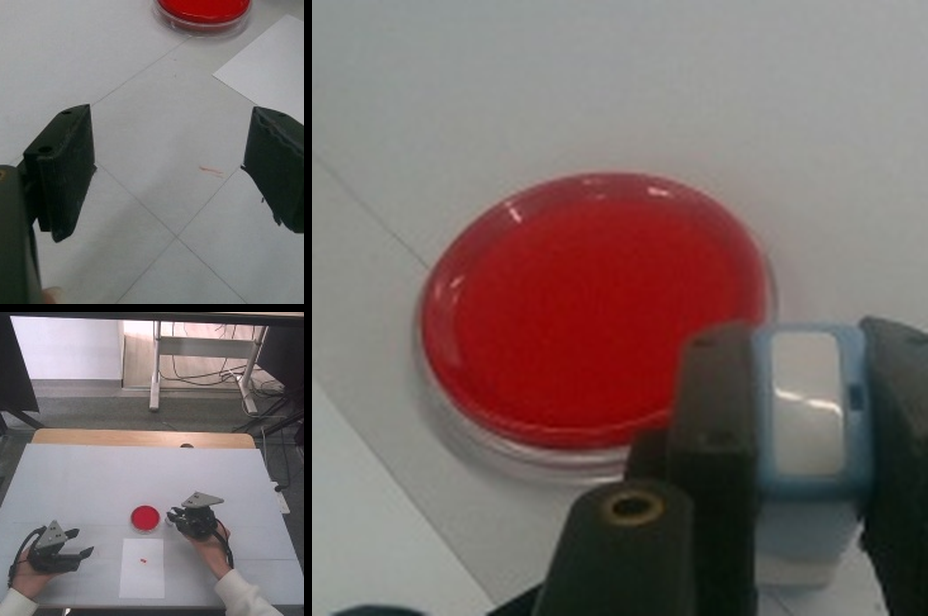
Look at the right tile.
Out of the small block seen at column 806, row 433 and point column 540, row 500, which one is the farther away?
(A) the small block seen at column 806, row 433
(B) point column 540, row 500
B

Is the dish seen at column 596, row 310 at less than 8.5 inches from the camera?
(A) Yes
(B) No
A

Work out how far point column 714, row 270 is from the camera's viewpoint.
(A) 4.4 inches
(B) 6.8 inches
B

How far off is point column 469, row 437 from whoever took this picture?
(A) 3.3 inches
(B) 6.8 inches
B

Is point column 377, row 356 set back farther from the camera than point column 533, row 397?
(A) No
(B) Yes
B

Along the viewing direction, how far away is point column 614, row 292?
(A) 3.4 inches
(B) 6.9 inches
B

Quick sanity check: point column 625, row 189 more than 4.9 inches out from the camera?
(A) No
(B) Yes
B

